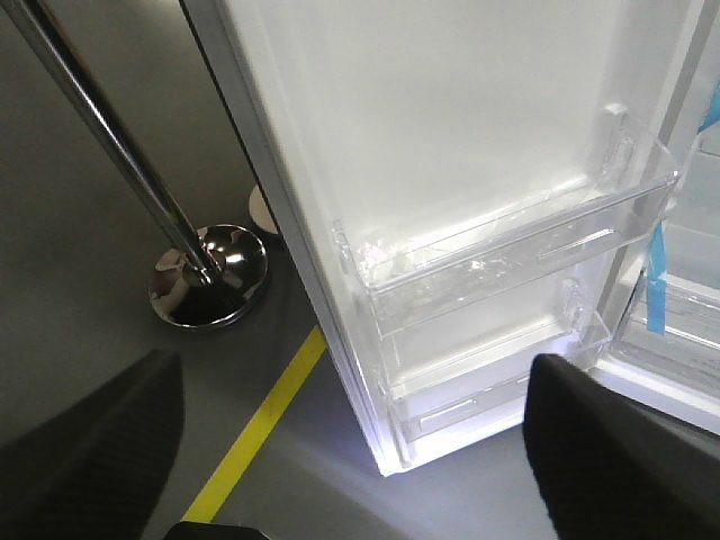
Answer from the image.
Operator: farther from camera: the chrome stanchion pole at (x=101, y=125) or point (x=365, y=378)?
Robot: chrome stanchion pole at (x=101, y=125)
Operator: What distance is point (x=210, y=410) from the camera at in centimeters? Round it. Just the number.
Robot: 118
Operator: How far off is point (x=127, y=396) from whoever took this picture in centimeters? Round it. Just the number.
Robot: 9
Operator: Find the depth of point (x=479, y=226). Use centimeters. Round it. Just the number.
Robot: 52
